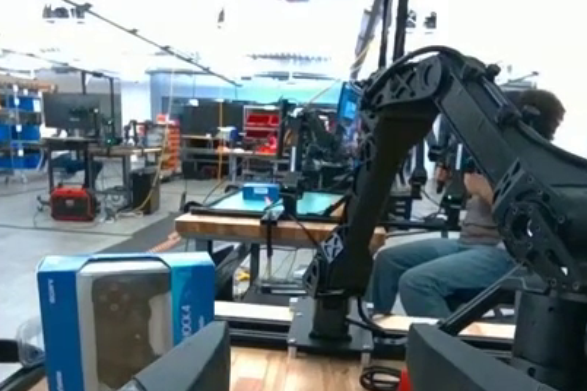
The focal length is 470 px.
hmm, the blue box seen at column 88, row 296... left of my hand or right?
left
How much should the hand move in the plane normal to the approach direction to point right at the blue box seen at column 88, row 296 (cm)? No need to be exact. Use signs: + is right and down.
-22, 14
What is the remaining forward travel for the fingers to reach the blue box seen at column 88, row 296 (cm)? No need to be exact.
35
